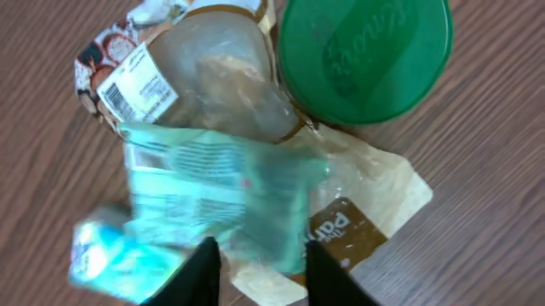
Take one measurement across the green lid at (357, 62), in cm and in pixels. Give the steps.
True size: about 6.6 cm
Opposite edges: (278, 62), (446, 62)
Apparent size = 446 - 278 = 168 px
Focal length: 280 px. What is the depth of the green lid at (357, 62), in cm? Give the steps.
Depth = focal length * true size / apparent size = 280 * 6.6 / 168 = 11.0 cm
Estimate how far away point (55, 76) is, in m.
0.194
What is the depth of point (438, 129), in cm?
19.2
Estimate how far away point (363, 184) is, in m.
0.158
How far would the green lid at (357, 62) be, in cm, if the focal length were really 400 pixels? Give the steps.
Depth = focal length * true size / apparent size = 400 * 6.6 / 168 = 15.7 cm
